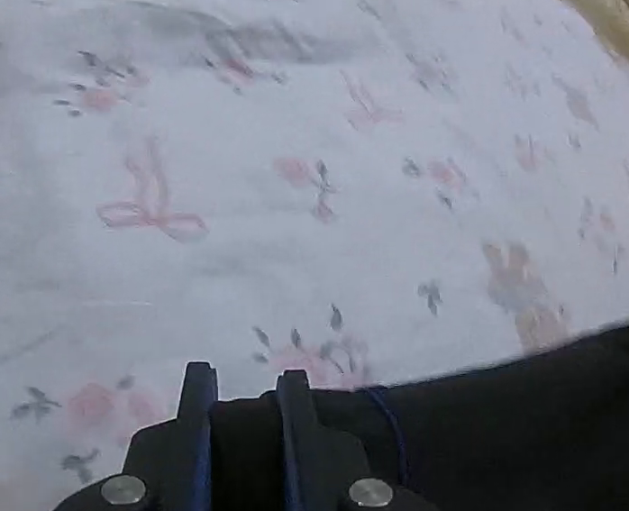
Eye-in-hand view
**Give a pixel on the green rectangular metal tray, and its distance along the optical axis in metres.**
not found

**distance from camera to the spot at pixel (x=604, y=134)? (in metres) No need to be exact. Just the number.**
0.44

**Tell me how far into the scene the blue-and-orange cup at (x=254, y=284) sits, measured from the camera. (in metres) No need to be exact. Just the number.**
not in the image

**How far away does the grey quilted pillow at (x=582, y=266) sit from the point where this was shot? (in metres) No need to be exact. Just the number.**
no grey quilted pillow in view

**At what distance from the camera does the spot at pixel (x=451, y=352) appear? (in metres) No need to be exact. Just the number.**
0.25

